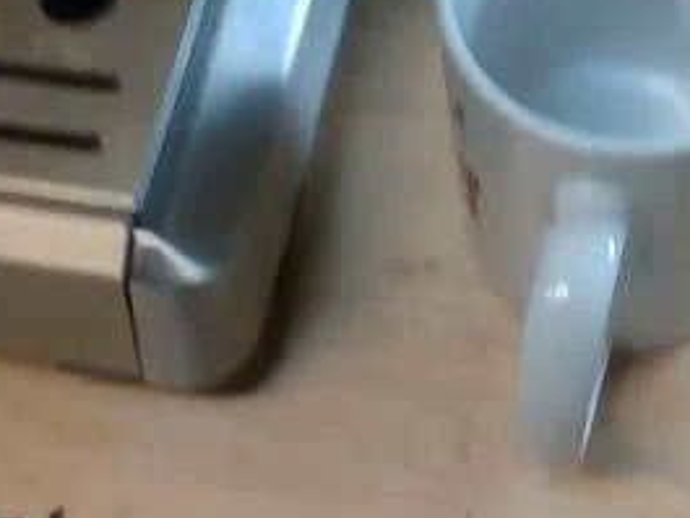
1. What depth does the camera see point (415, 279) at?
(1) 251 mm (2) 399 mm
(2) 399 mm
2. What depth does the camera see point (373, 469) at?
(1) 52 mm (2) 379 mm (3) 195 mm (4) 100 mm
(2) 379 mm
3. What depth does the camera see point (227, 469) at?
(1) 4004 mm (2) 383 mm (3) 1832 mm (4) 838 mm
(2) 383 mm
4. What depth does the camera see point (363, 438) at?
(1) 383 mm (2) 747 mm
(1) 383 mm
